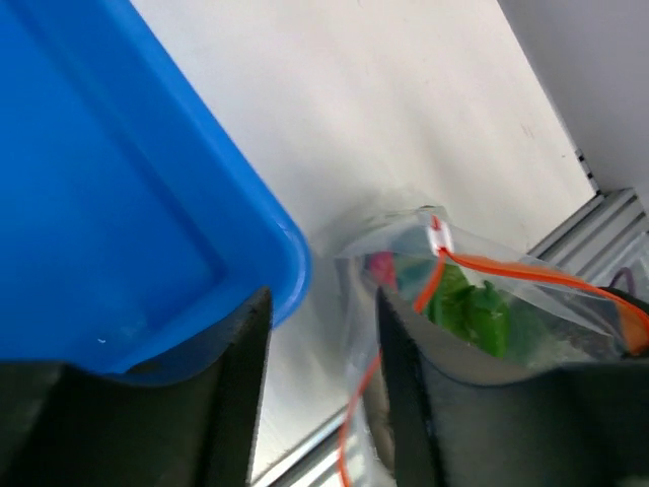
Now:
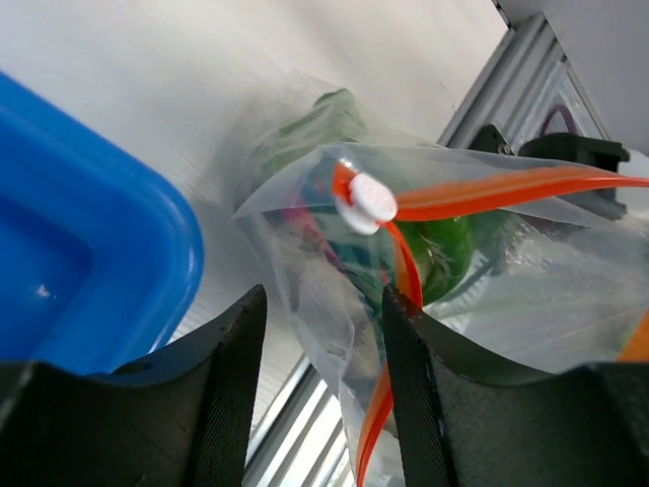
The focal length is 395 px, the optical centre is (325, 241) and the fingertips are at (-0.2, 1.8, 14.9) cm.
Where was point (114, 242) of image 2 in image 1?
[247, 260]
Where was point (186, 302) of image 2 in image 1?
[288, 307]
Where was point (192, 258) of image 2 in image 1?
[303, 277]
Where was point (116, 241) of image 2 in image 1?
[249, 259]
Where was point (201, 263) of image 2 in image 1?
[306, 283]
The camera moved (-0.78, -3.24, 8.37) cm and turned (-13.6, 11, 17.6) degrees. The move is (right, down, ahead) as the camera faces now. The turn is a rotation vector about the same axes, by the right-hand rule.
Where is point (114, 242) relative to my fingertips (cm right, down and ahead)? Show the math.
In image 1: (247, 260)
Lens distortion: small
Corrected for the turn = (247, 260) rotated by (13.6, -11, -17.6) degrees = (159, 202)
Parallax in x = 159 − 114 = 45 px
Pixels from centre = 159 − 325 = -166 px
Depth = (focal length × move right − pixels from centre × move ahead) ÷ parallax = (395 × (-0.78) − (-166) × 8.37) ÷ 45 = (-308.1 − (-1389.42)) ÷ 45 = 1081.32 ÷ 45 = 24.0 cm
Right of the camera = (x − centre x) × depth ÷ focal length = (114 − 325) × 24.0 ÷ 395 = -12.8 cm
Down from the camera = (y − centre y) × depth ÷ focal length = (242 − 241) × 24.0 ÷ 395 = 0.1 cm
From the fingertips = (right, down, depth) − fingertips = (-12.8, 0.1, 24.0) − (-0.2, 1.8, 14.9) = (-12.6, -1.7, 9.1) cm
Would closing now pinch that exact spot? no
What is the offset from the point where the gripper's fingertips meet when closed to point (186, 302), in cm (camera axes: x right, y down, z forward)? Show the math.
In image 1: (288, 307)
Lens distortion: small
Corrected for the turn = (288, 307) rotated by (13.6, -11, -17.6) degrees = (219, 234)
Parallax in y = 234 − 302 = -68 px
Pixels from centre = 234 − 241 = -7 px
Depth = (focal length × move down − pixels from centre × move ahead) ÷ parallax = (395 × (-3.24) − (-7) × 8.37) ÷ (-68) = (-1279.8 − (-58.59)) ÷ (-68) = -1221.21 ÷ (-68) = 18.0 cm
Right of the camera = (x − centre x) × depth ÷ focal length = (186 − 325) × 18.0 ÷ 395 = -6.3 cm
Down from the camera = (y − centre y) × depth ÷ focal length = (302 − 241) × 18.0 ÷ 395 = 2.8 cm
From the fingertips = (right, down, depth) − fingertips = (-6.3, 2.8, 18.0) − (-0.2, 1.8, 14.9) = (-6.1, 1.0, 3.1) cm
Would closing now pinch that exact spot? no
